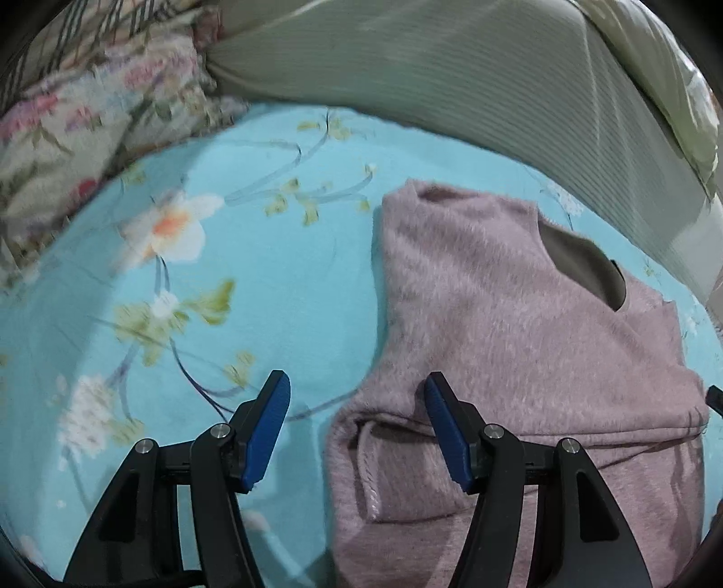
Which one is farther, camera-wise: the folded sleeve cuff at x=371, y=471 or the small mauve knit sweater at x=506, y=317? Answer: small mauve knit sweater
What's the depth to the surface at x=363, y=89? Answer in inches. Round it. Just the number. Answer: 11
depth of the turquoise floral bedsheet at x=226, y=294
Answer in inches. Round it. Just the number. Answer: 6
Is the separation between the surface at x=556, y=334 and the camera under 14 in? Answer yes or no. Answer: yes
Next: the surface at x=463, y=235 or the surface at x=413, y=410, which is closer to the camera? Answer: surface at x=413, y=410
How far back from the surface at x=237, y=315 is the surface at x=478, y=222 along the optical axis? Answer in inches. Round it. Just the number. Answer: 2
